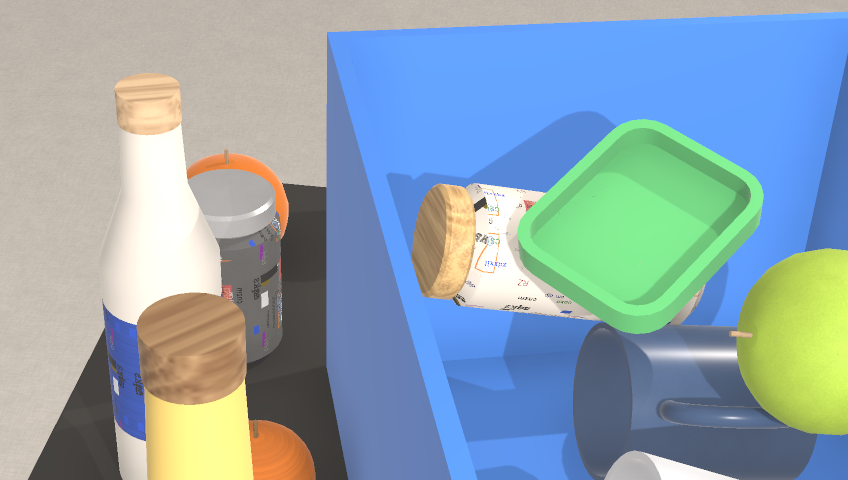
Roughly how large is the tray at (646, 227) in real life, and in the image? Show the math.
Actual size ≈ 8.8 cm
Endpoints: (578, 163), (705, 283)
Apparent size = √((705 − 578)² + (283 − 163)²) = 175 px
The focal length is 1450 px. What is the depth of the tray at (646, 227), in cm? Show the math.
Distance from the camera = focal length × actual size ÷ apparent size = 1450 × 8.8 ÷ 175 = 72.9 cm
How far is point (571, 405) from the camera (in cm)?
85.1
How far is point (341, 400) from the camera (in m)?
0.804
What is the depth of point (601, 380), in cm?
77.1
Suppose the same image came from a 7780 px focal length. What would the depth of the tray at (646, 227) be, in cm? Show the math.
Distance from the camera = focal length × actual size ÷ apparent size = 7780 × 8.8 ÷ 175 = 391.2 cm
